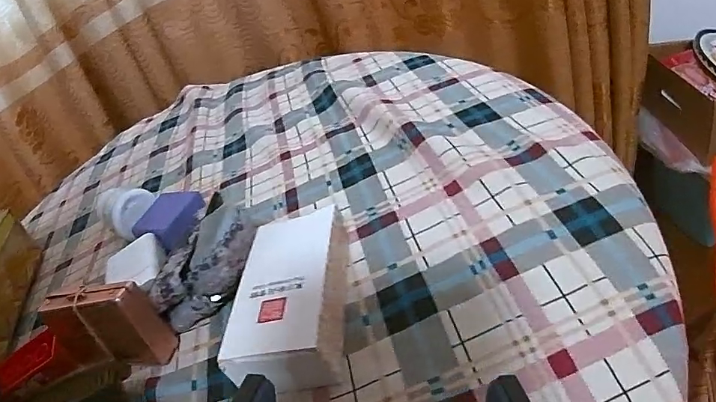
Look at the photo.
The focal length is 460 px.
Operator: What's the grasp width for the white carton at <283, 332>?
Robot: approximately 4.4cm
